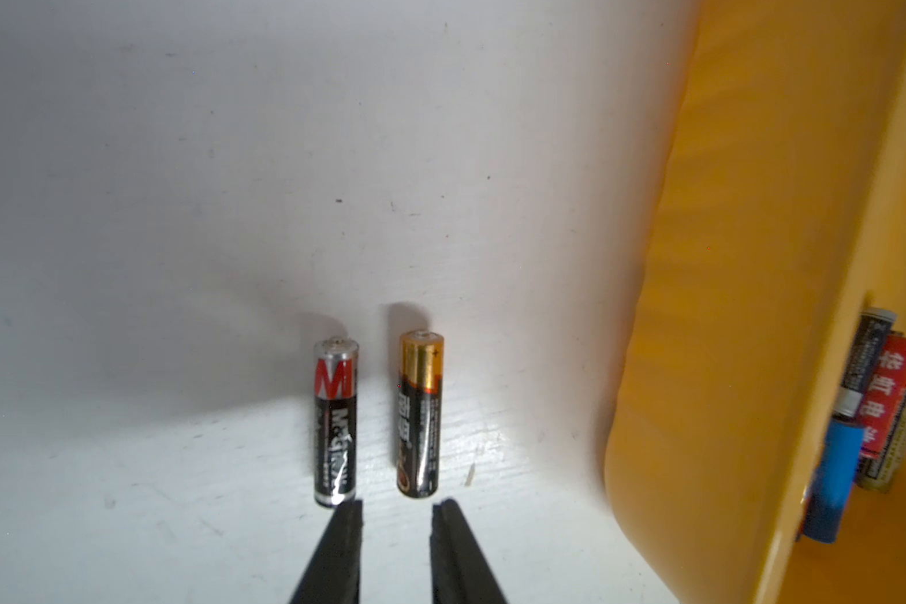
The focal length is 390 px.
Please say if the black-and-silver battery @ (x=335, y=430) is on the left or right of the tool. Answer: Left.
In 3D, how far are the fingertips from the gold-and-black battery @ (x=418, y=416)? Answer: 3.0 centimeters.
Is the yellow storage box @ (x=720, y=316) left or right of the gripper, and by how much? Answer: 8.4 centimeters right.
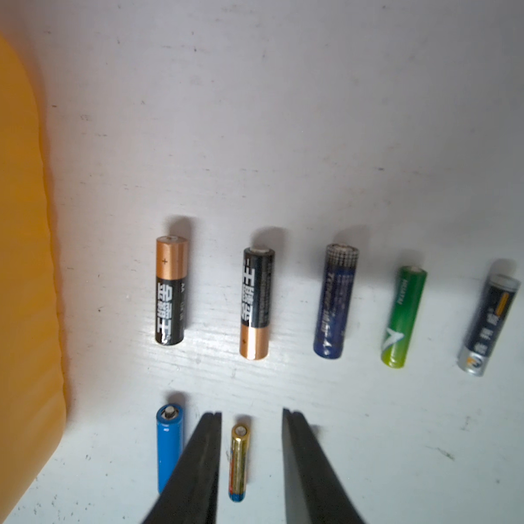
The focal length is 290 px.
In 3D, how far are the fingertips from the thin gold battery @ (x=239, y=458)? Answer: 7.6 centimeters.
